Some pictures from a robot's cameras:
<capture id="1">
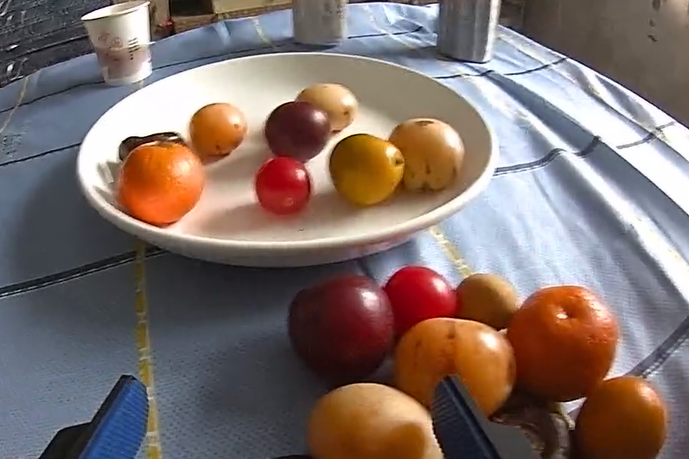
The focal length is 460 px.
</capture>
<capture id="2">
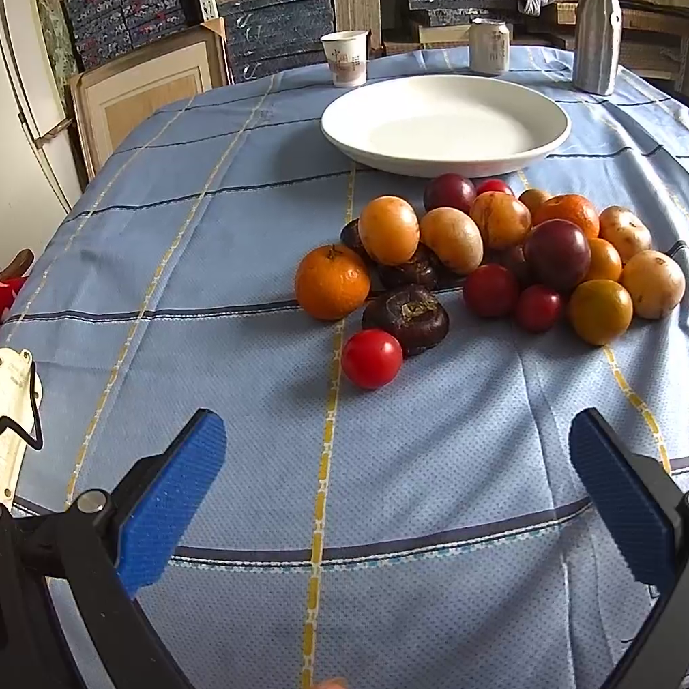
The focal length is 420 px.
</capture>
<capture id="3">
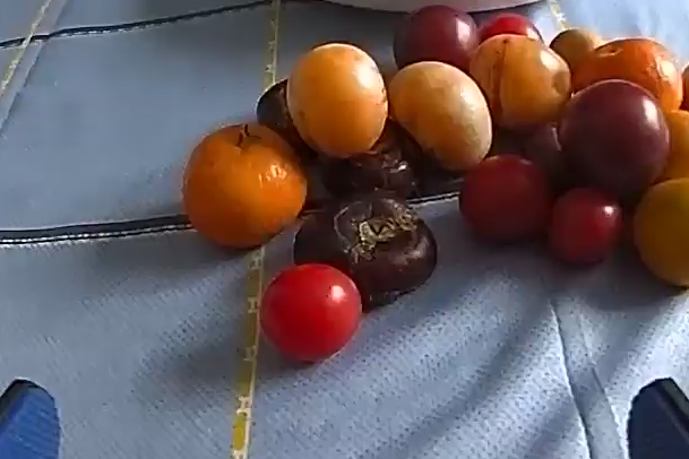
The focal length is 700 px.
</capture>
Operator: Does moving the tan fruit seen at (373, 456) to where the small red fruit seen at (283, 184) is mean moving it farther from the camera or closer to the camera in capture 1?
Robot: farther
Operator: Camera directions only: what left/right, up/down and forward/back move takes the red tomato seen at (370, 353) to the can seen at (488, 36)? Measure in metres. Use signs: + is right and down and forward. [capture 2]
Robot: +0.156, -0.434, +0.347
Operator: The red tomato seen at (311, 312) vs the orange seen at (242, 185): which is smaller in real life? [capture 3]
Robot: red tomato
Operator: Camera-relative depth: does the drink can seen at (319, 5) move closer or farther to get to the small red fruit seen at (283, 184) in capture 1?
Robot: closer
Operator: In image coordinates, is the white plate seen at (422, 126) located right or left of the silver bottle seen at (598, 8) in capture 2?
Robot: left
